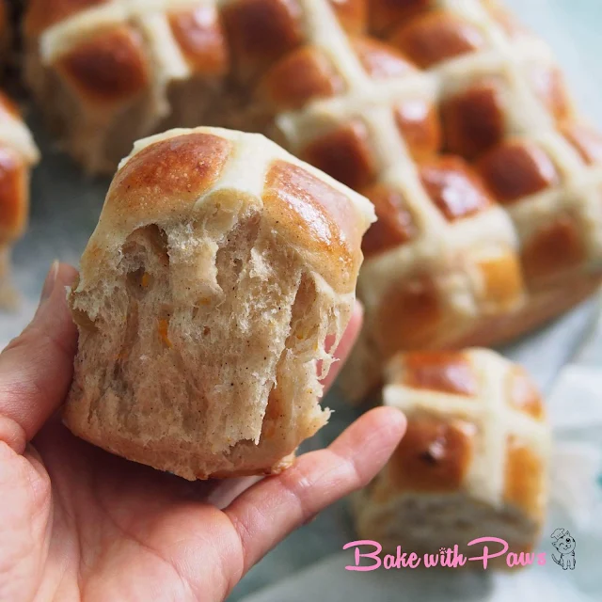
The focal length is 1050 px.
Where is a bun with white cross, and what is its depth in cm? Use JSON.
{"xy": [213, 303], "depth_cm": 23.8}
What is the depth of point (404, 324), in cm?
34.8
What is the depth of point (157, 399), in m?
0.248
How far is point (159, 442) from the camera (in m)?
0.250
